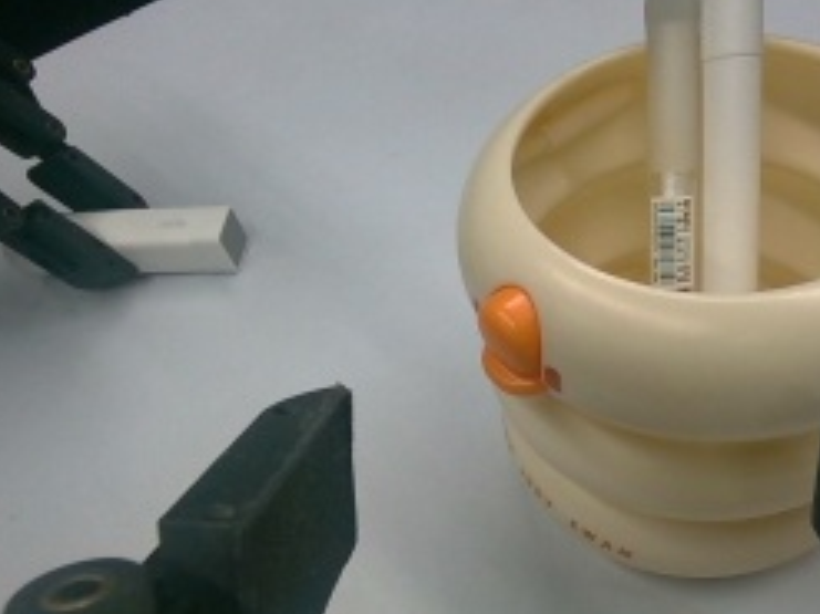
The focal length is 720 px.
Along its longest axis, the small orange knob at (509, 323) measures 20 mm.
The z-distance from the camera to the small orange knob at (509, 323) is 127 mm.
